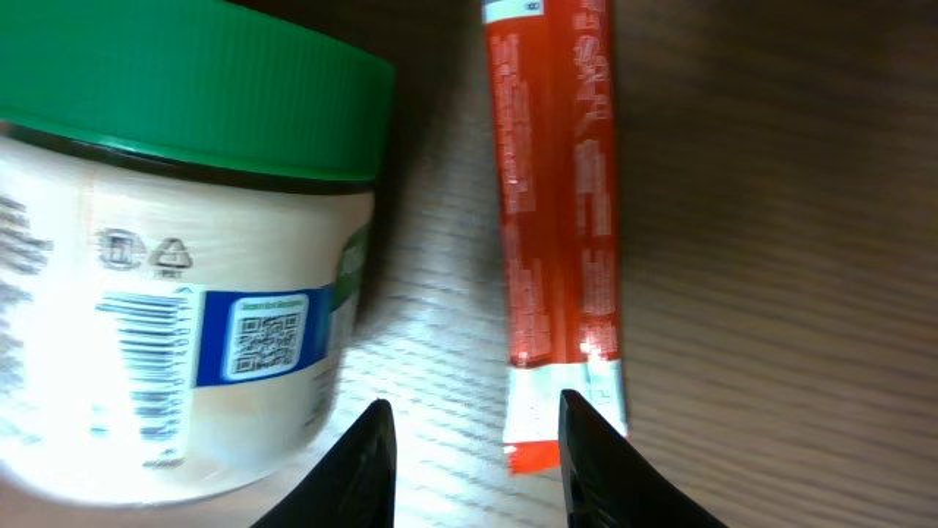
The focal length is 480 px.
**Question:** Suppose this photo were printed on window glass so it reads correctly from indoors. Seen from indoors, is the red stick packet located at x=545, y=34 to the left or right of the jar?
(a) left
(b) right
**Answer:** (b) right

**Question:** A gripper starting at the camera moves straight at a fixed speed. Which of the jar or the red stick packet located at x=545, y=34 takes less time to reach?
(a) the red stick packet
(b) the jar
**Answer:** (b) the jar

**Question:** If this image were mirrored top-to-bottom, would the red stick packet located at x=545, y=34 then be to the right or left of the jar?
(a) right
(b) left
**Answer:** (a) right

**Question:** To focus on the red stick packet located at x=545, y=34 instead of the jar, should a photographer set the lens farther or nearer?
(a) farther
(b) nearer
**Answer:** (a) farther

